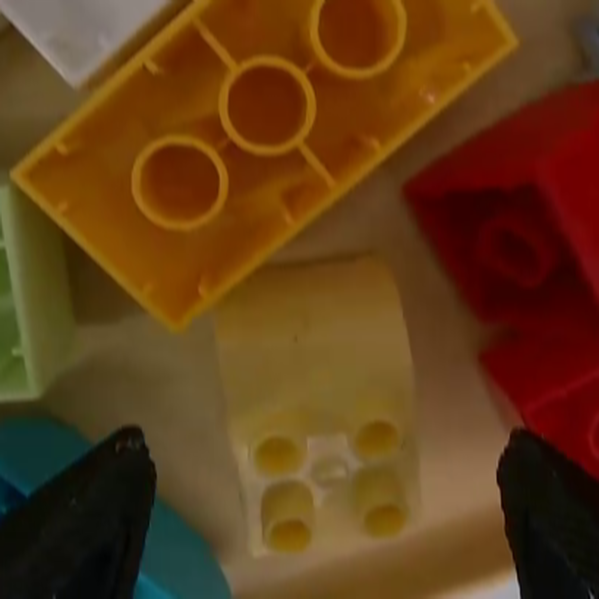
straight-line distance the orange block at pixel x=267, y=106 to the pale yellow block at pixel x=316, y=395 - 4.8 centimeters
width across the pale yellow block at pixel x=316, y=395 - 3.2 centimeters
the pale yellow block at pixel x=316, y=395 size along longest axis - 5.2 centimeters
